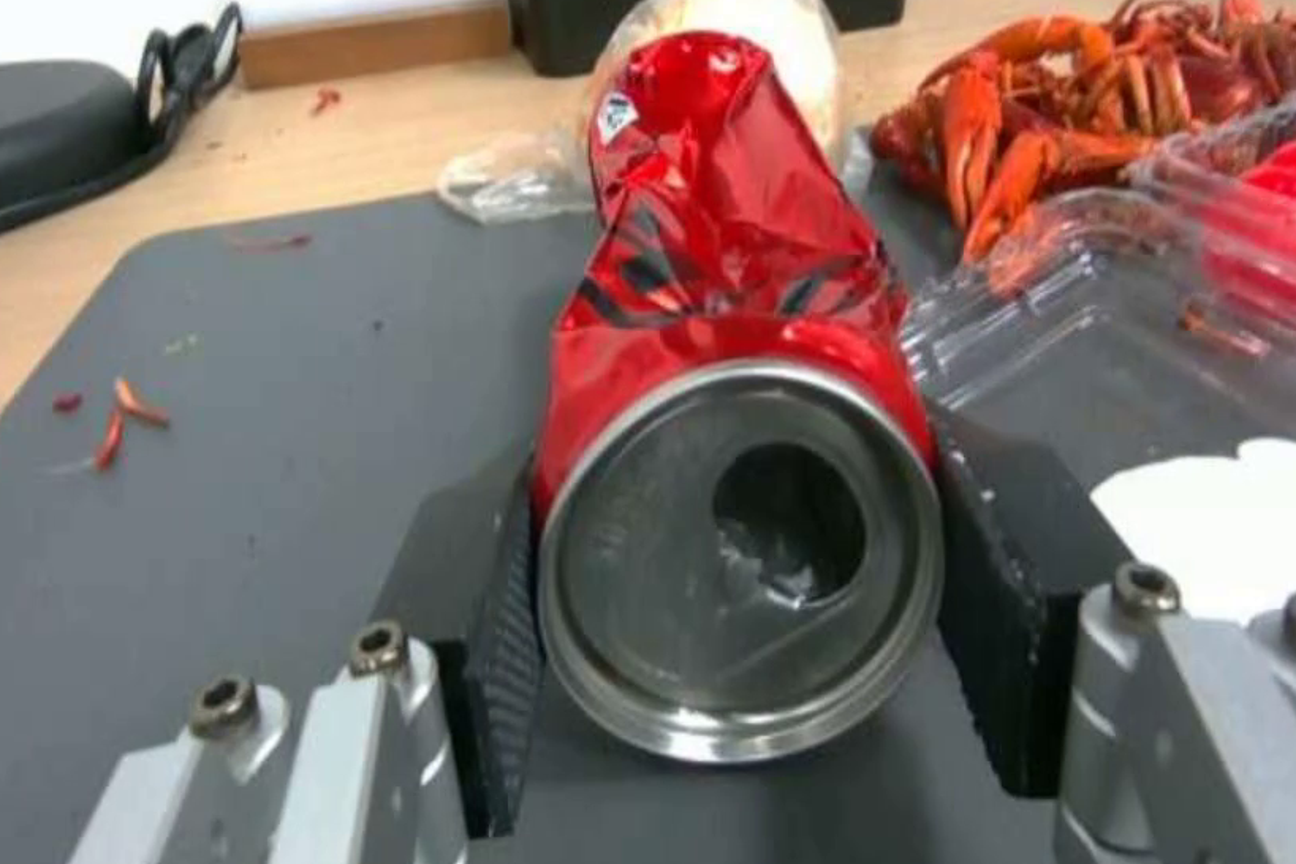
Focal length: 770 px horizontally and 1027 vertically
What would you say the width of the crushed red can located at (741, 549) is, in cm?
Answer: 5.2 cm
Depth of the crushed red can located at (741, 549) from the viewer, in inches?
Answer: 4.3 in
